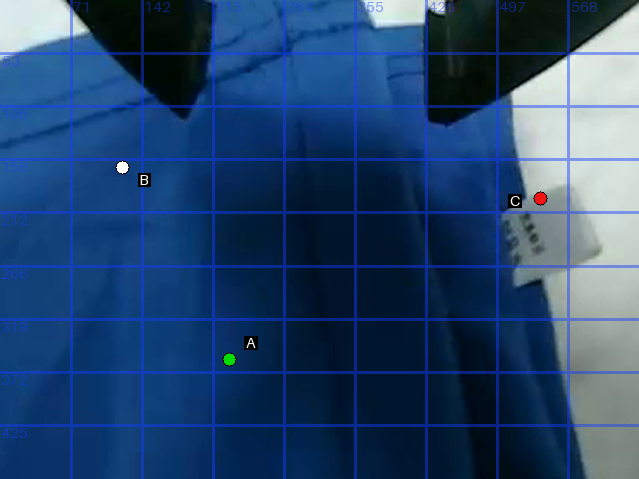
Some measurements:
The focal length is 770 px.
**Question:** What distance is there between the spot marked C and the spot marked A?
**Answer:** 0.06 meters.

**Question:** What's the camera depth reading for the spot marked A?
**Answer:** 0.14 meters.

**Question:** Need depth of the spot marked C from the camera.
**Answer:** 0.14 meters.

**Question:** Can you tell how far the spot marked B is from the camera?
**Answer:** 0.16 meters.

